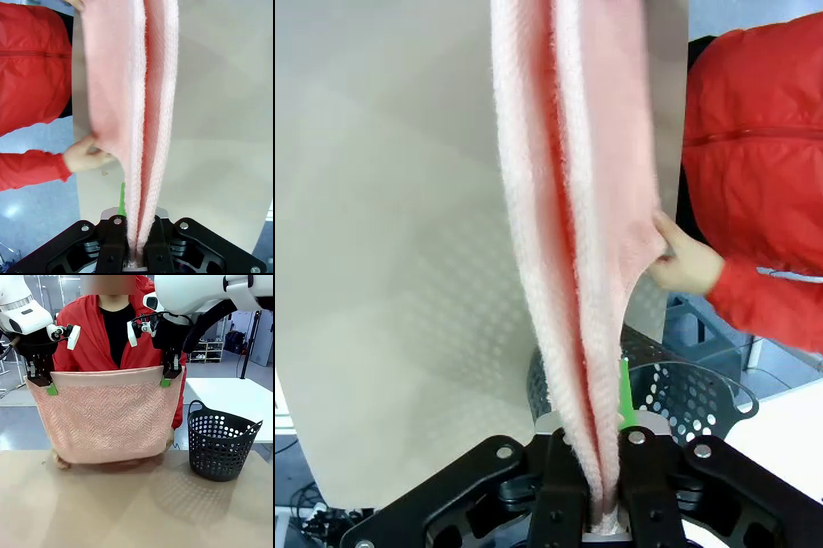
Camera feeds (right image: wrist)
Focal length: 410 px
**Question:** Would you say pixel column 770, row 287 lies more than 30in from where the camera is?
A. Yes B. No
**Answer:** B. No

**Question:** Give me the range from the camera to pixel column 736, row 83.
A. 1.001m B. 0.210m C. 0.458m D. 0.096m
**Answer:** C. 0.458m

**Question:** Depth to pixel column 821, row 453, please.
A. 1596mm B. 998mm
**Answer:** B. 998mm

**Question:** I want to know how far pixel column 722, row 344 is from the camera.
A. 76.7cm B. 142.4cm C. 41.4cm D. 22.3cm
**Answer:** B. 142.4cm

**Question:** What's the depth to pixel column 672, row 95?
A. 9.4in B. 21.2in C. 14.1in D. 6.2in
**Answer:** B. 21.2in

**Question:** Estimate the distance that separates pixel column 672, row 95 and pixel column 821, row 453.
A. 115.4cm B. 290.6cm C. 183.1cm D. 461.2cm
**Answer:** A. 115.4cm

